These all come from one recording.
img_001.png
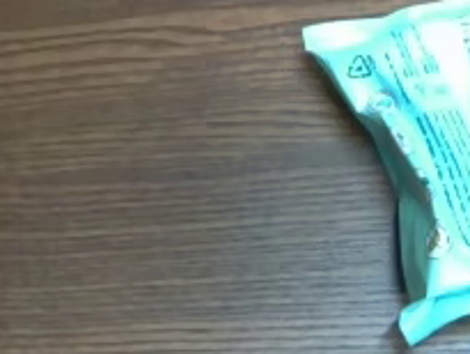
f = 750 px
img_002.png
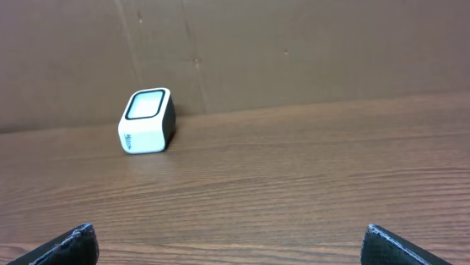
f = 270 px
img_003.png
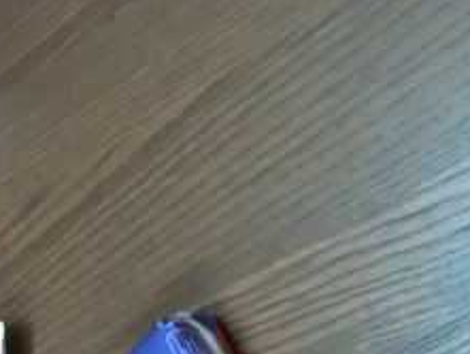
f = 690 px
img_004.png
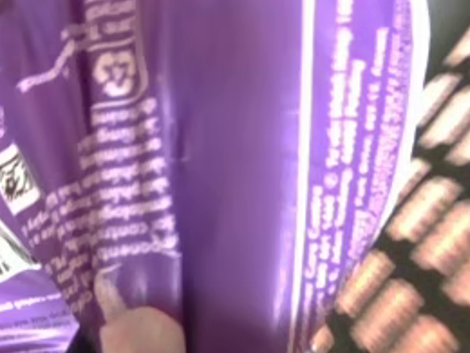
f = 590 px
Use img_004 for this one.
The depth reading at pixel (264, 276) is 0.071 metres.
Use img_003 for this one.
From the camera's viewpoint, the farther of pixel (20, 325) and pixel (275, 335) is pixel (20, 325).
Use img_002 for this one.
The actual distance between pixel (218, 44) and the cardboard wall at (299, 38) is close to 0.167 metres.
